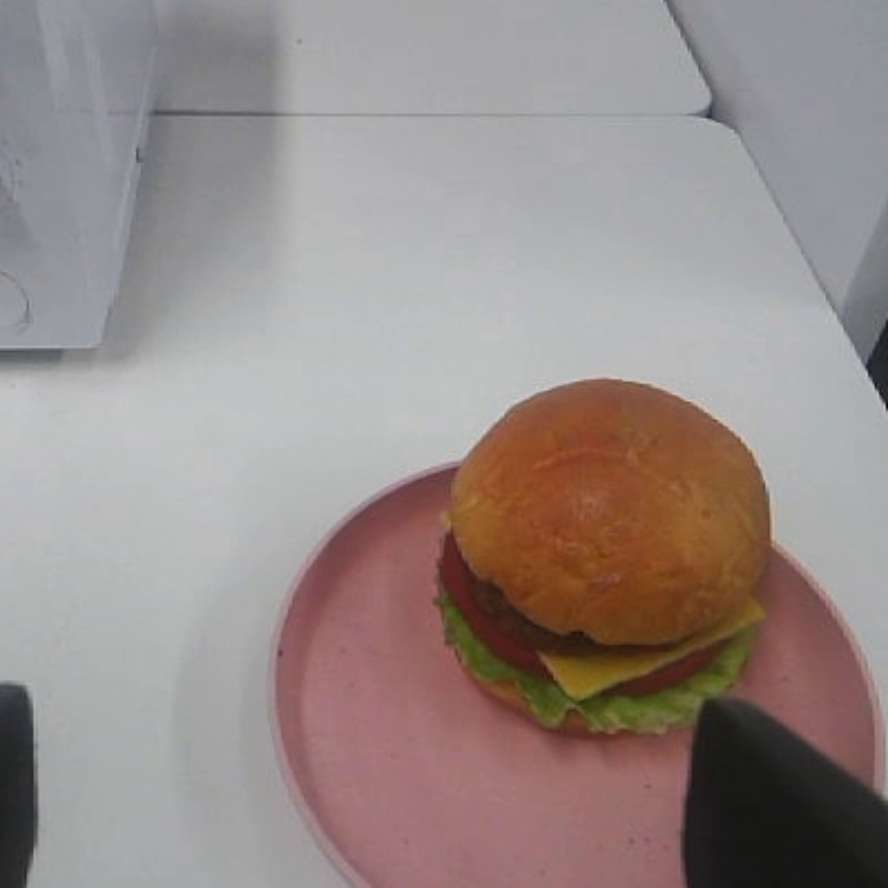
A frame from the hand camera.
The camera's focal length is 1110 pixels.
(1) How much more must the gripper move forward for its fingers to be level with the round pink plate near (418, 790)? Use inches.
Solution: It's 8.1 inches.
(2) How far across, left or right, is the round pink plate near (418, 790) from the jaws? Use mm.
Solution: Should be 18 millimeters right.
